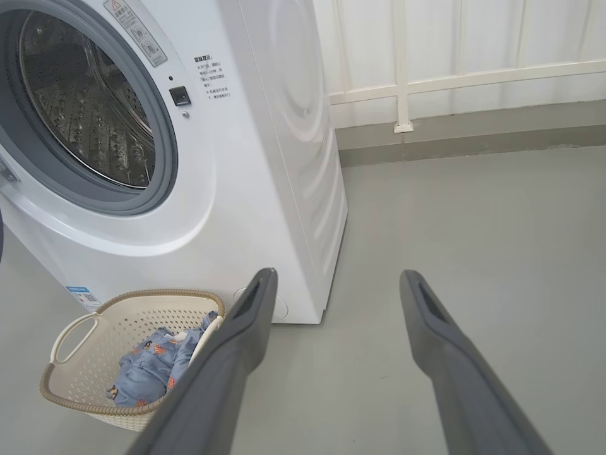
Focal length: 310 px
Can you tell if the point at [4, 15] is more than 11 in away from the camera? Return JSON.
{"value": true}

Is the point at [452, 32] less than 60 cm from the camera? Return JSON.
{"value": false}

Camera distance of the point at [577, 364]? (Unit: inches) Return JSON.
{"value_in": 17.4}

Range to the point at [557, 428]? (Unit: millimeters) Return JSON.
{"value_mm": 388}

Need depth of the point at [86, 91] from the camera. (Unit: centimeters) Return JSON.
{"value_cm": 62.1}

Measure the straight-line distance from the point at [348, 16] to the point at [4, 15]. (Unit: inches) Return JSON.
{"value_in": 37.8}

